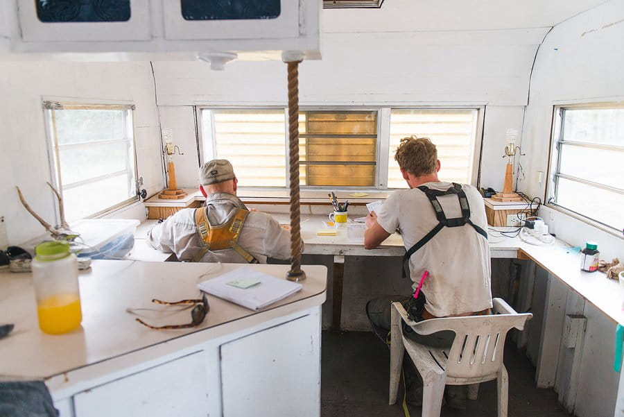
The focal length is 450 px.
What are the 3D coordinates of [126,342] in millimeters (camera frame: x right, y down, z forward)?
(-467, 337, 1120)

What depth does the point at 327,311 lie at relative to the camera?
3584 mm

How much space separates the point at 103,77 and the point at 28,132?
0.79 m

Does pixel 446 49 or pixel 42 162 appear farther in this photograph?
pixel 446 49

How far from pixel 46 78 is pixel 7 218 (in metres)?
0.77

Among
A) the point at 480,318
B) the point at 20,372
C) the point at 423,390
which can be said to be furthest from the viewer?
the point at 423,390

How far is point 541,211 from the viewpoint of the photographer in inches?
128

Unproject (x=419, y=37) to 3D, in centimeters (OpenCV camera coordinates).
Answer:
(80, -127, 331)

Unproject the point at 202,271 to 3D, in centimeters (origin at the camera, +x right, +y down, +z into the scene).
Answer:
(-39, 22, 158)

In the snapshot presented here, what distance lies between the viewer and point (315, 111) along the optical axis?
3658 millimetres

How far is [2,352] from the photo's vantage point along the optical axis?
1080 millimetres

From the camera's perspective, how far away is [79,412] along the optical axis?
104 cm

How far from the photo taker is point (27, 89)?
2.18 m

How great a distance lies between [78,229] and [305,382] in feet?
5.34

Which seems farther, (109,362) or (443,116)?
(443,116)

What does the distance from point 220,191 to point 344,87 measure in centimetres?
156

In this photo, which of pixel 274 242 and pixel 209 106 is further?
pixel 209 106

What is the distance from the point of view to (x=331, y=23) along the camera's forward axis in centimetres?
311

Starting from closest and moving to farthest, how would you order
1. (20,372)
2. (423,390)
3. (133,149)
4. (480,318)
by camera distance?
(20,372)
(480,318)
(423,390)
(133,149)

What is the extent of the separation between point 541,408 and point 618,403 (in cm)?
95

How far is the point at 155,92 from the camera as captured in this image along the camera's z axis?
3619mm

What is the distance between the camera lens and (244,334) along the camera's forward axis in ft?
4.21

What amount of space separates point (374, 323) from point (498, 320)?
2.92ft
